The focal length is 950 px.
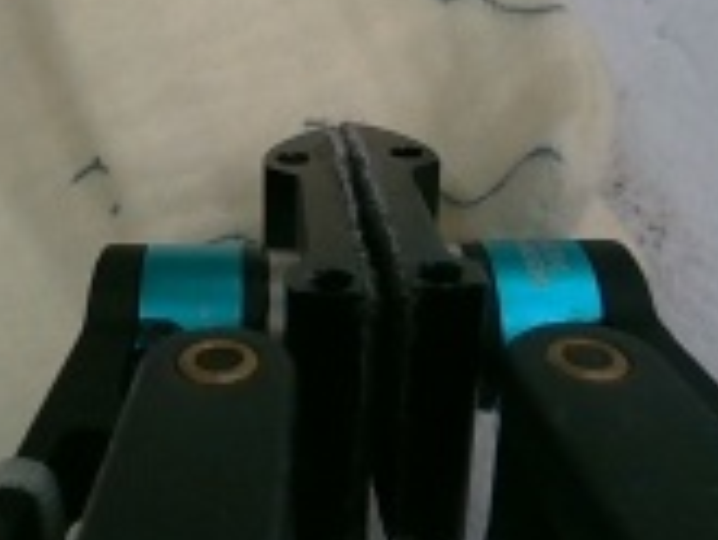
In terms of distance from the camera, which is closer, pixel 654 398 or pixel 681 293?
pixel 654 398

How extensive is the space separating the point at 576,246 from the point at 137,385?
1.58 inches

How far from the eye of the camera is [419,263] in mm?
81

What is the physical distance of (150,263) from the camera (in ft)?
0.276

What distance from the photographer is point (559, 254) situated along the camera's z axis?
0.084m

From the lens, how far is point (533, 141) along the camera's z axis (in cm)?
10.8

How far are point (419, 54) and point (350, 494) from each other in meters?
0.062

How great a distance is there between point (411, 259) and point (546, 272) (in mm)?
11

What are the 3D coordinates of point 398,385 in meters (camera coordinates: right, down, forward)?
(0.003, 0.009, 0.081)

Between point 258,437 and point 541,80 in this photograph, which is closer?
point 258,437

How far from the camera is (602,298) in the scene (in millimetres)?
82

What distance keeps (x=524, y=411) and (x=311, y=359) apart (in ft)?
0.058

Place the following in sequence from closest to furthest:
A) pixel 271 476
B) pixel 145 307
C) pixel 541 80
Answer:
pixel 271 476, pixel 145 307, pixel 541 80

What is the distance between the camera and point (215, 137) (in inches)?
4.61

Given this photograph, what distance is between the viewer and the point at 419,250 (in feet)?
0.272

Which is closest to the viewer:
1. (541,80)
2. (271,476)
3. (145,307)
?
(271,476)

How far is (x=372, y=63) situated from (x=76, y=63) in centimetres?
4.0

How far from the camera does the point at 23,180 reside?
12.5 centimetres

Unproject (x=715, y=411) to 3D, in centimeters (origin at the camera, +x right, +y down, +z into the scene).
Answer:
(2.6, 1.0, 7.4)

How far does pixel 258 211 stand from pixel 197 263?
2.6 centimetres

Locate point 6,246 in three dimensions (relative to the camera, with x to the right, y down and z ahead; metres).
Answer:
(-0.047, -0.003, 0.122)

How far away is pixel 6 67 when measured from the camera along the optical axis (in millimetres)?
133

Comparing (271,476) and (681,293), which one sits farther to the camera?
(681,293)
